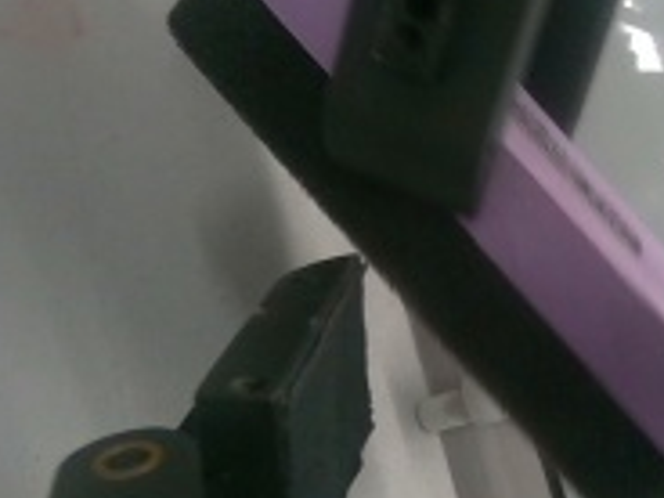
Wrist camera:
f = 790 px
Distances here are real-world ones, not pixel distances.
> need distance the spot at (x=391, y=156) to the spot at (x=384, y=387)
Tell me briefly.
Looks like 10.7 centimeters.
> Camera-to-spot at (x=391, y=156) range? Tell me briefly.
I'd estimate 10.2 centimeters.
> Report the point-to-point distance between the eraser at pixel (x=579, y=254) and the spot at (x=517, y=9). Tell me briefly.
Somewhere around 3.5 centimeters.
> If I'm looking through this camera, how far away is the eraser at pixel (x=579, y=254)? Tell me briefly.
Its depth is about 10.6 centimeters.
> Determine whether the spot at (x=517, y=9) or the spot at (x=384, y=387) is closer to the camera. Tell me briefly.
Closer: the spot at (x=517, y=9)
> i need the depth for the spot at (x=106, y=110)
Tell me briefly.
I'd estimate 17.8 centimeters.
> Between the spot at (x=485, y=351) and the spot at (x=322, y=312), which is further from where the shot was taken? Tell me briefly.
The spot at (x=485, y=351) is further away.
